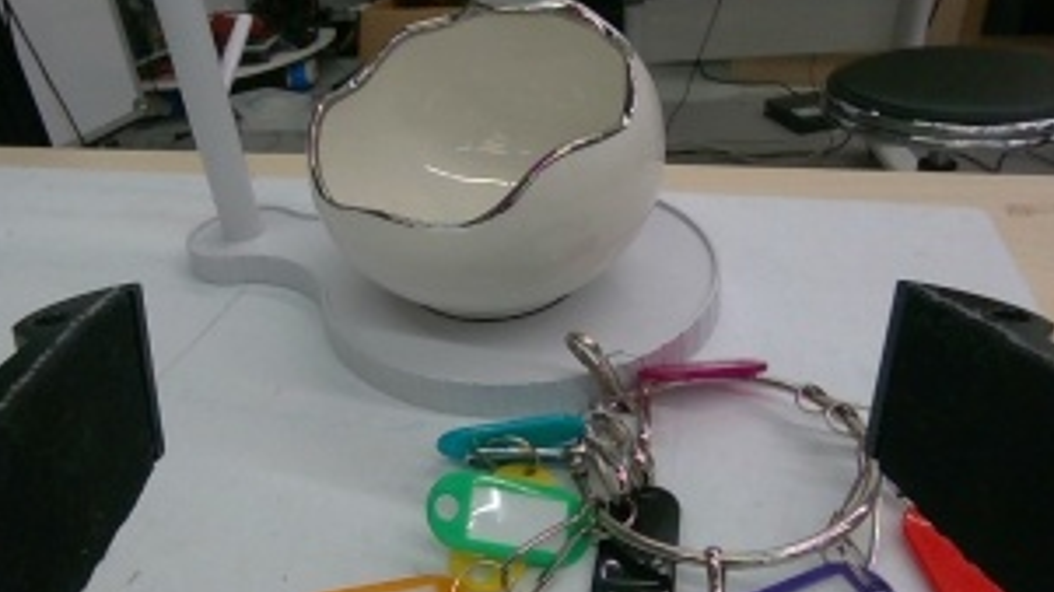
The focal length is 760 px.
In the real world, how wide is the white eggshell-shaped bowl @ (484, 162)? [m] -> 0.122 m
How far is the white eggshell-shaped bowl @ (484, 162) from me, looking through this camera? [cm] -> 33.6 cm
